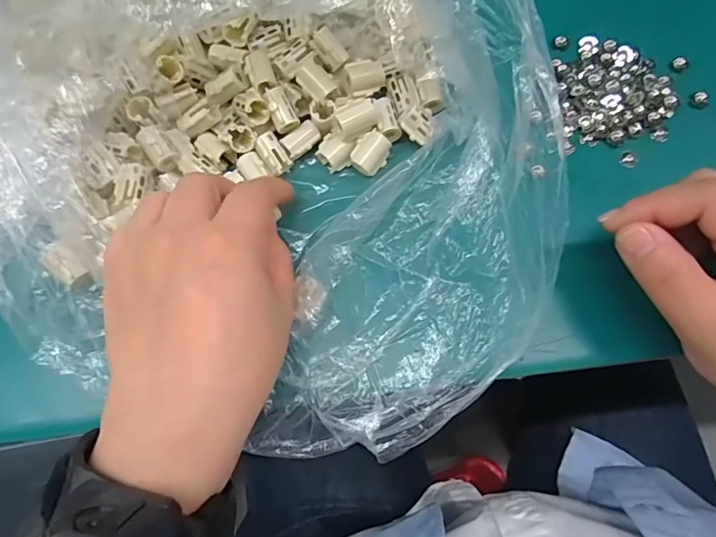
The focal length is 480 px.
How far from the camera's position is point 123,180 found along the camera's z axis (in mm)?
247

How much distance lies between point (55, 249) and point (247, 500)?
0.344 metres

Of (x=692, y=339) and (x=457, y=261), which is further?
(x=457, y=261)

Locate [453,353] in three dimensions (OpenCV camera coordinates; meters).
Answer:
(0.048, 0.042, 0.237)

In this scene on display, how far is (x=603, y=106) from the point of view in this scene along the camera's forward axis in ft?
0.896

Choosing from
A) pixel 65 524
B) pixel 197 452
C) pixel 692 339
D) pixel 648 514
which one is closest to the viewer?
pixel 65 524

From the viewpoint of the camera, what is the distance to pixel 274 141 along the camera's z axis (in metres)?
0.264

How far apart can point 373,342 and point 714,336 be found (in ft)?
0.470

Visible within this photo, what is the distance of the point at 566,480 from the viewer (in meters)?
0.395

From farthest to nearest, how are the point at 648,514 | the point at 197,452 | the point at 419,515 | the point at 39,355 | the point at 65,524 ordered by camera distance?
the point at 419,515
the point at 648,514
the point at 39,355
the point at 197,452
the point at 65,524

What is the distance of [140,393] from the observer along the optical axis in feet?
0.606

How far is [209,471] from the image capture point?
0.178 m

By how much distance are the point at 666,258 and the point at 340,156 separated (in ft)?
0.536

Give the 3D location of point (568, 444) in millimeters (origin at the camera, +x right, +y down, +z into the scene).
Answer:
(190, 158, 430)

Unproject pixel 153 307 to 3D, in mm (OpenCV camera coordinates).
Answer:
(-80, 15, 188)

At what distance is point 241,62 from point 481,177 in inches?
5.82

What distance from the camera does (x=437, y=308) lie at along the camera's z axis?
0.809 feet

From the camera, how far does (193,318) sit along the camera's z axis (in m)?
0.181

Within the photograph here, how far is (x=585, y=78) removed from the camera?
0.279 meters

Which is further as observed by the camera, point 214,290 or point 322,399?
point 322,399

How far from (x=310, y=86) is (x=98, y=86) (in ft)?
0.366

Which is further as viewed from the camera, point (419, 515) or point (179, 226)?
point (419, 515)

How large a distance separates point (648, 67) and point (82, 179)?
32.2cm
